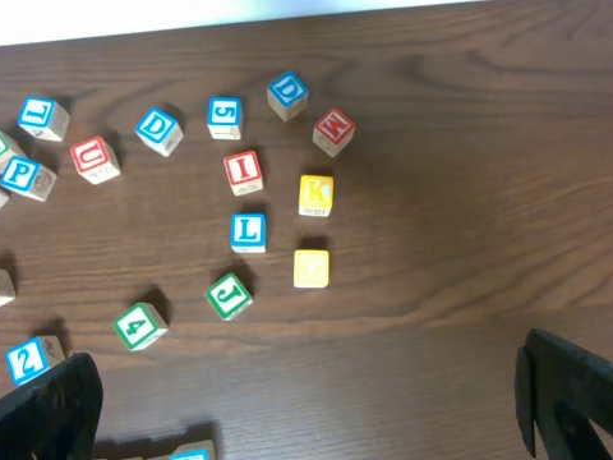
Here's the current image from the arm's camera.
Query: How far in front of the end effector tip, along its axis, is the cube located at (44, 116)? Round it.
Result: 13 in
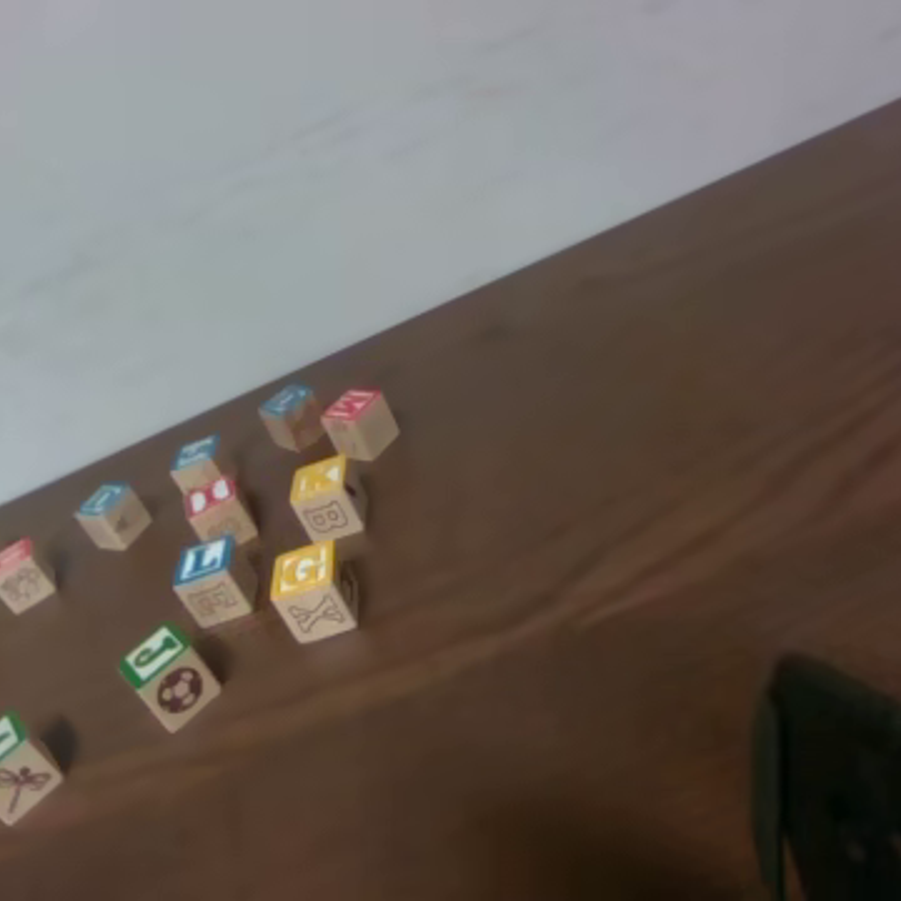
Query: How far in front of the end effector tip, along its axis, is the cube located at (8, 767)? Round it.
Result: 7 in
